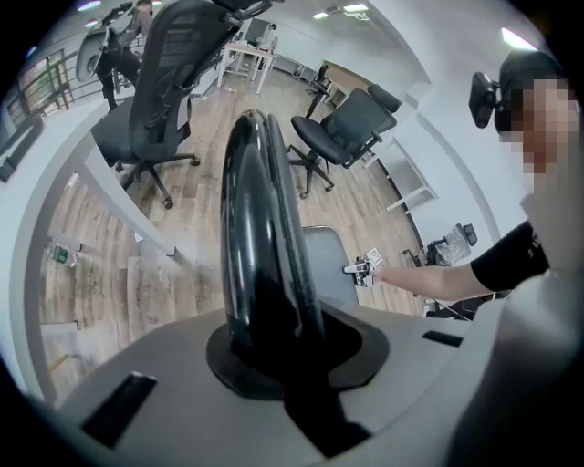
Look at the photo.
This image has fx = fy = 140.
more distant of pixel (353, 190) / the backrest seen at (259, 237):
pixel (353, 190)
range to pixel (286, 296) (centimeters):
6.2
distance from camera to pixel (297, 320) (centimeters):
6.2
